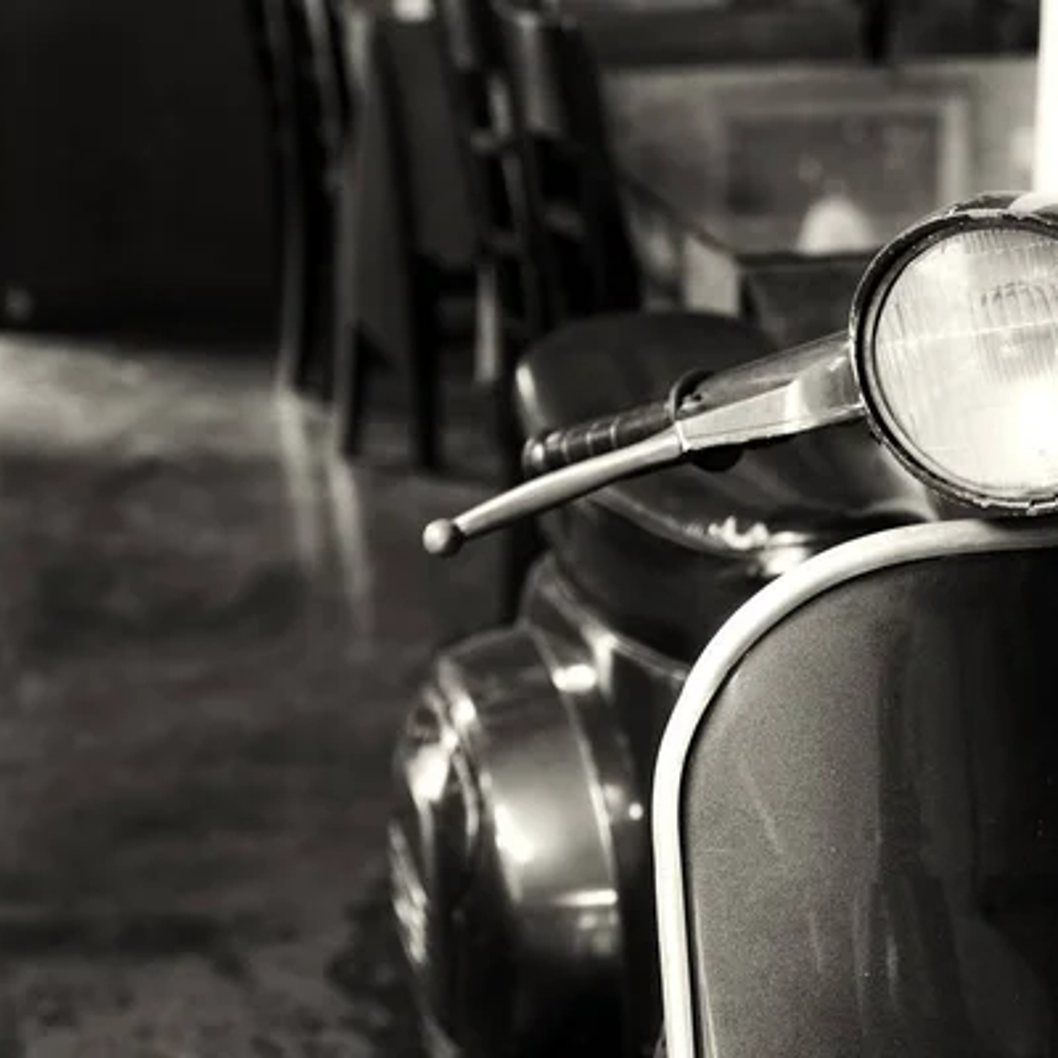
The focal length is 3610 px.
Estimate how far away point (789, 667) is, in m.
1.947
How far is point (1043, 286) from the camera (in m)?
1.797
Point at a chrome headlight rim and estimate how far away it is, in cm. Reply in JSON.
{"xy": [879, 300], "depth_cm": 181.0}
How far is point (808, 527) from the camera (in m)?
2.264
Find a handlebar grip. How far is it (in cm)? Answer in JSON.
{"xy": [593, 437], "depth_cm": 207.9}
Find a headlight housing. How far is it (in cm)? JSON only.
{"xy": [1006, 361], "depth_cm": 181.1}
